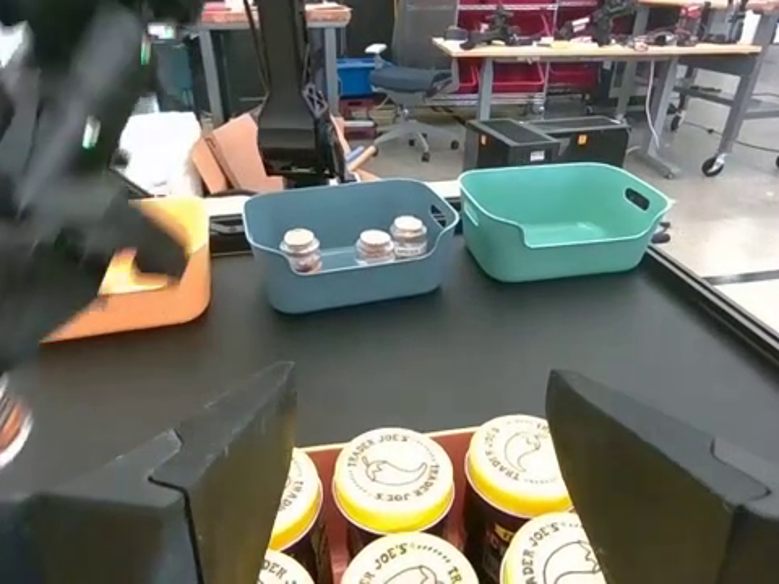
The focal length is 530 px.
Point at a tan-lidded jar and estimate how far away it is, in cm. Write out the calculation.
Position in the image: (409, 558)
Edge pixels: (354, 558), (464, 558)
Span in pixels = 464 - 354 = 110 px
Physical span ≈ 3.9 cm
Distance from the camera = focal length · physical span / span in pixels = 530 · 3.9 / 110 = 18.8 cm
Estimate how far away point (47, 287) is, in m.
0.22
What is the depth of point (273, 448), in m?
0.09
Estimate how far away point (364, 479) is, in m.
0.21
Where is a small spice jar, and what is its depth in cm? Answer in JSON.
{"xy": [297, 537], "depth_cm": 20.0}
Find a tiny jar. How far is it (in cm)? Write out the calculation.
Position in the image: (395, 476)
Edge pixels: (335, 499), (452, 471)
Span in pixels = √((452 - 335)² + (499 - 471)²) = 120 px
Physical span ≈ 4.8 cm
Distance from the camera = focal length · physical span / span in pixels = 530 · 4.8 / 120 = 21.2 cm
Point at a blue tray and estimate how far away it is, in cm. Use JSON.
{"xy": [344, 210], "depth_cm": 59.0}
